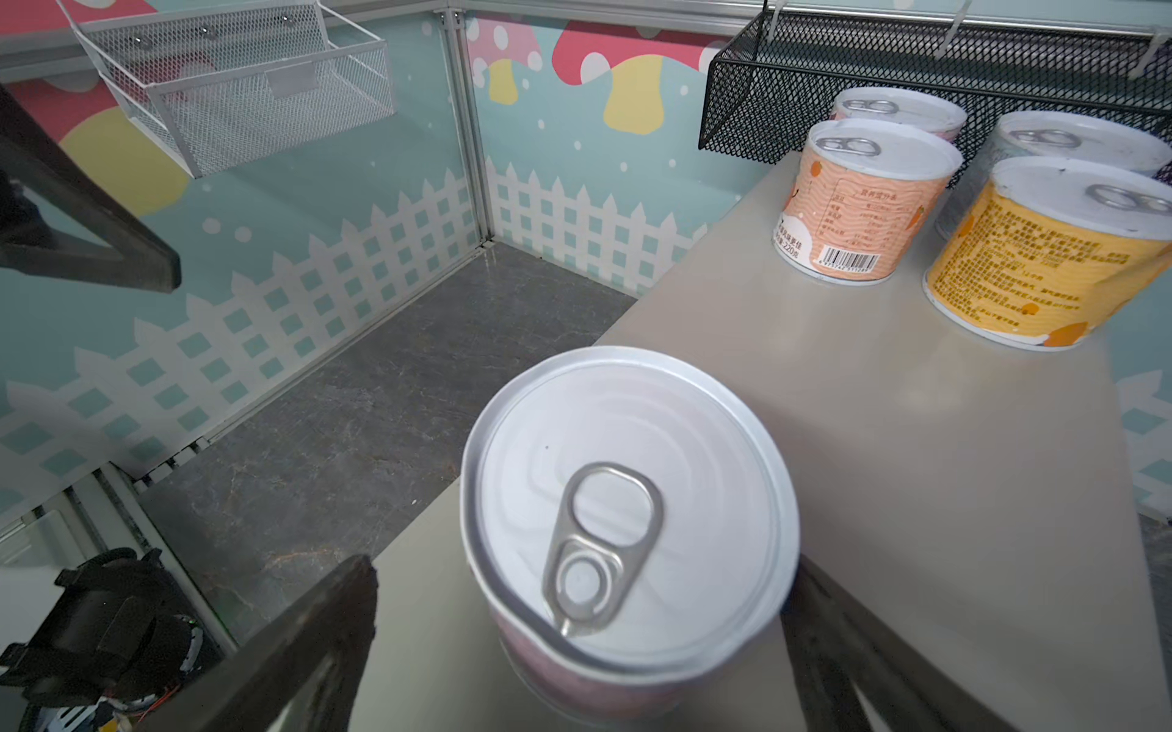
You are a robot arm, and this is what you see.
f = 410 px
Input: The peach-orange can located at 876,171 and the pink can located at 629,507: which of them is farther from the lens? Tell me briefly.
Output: Farther: the peach-orange can
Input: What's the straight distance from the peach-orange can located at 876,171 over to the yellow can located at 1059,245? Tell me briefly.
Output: I get 7.9 cm.
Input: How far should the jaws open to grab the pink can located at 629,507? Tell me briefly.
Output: Around 6.9 cm, I'd say.
